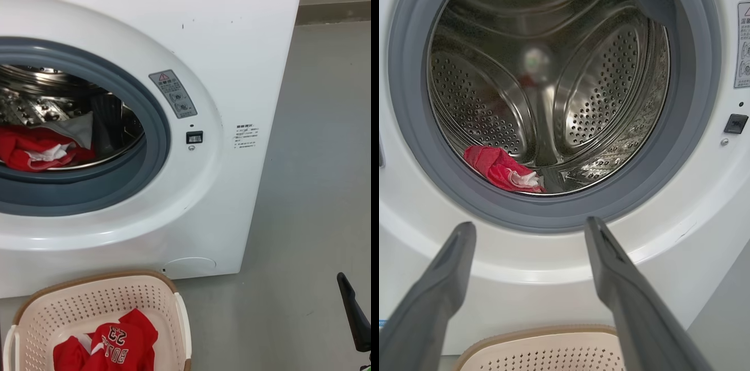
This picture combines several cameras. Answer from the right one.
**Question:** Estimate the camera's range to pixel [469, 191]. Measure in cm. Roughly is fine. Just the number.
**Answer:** 30

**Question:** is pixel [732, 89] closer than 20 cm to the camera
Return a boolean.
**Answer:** False

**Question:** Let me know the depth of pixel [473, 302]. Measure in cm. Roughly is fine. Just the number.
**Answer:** 38

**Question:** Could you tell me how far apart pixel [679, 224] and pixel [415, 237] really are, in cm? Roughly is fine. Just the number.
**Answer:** 33

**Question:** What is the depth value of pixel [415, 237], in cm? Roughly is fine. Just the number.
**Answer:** 31

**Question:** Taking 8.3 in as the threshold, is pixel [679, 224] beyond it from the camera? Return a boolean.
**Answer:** True

